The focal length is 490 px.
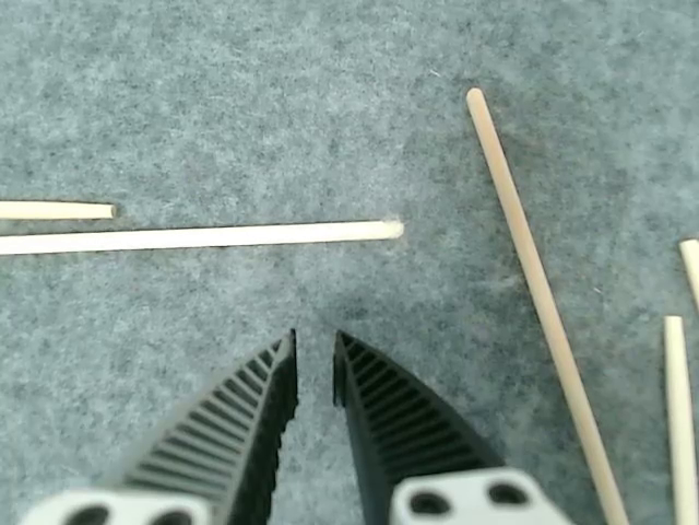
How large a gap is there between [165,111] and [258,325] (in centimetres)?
8.8

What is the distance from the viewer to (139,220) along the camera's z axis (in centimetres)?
18.2

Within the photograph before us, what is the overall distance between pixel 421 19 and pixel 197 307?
0.451 ft

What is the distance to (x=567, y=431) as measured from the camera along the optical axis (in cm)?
17.4

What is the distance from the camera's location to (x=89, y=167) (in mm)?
185

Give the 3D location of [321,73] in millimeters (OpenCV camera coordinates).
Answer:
(-9, -72, 188)

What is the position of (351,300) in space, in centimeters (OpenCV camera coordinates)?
(0.2, 1.3, 17.8)

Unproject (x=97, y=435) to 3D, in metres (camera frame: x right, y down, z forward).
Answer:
(-0.087, 0.060, 0.173)

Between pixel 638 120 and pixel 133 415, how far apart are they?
21.3 cm

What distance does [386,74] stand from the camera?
0.19 m

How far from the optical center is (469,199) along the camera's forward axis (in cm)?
18.3

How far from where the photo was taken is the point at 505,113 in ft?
0.61

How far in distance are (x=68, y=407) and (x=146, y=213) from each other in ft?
0.24

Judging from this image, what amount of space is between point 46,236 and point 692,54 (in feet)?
0.82

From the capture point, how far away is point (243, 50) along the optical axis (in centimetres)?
18.9

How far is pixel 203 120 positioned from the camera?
186 mm

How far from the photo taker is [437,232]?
0.18m

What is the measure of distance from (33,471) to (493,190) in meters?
0.19
